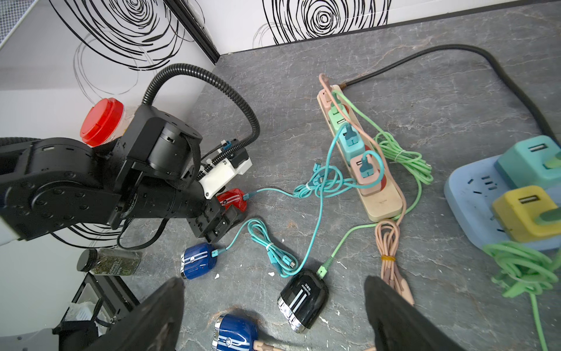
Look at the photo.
The alignment correction needed for the black shaver in the gripper's frame is 0.040 metres right and 0.171 metres down.
Relative to the jaws, the side-to-side position of the power strip is 0.150 metres right.
The fingertips would come level with the power strip after a forward move of 0.160 metres.
For the fingertips to be even with the black shaver, the arm must advance 0.109 metres.
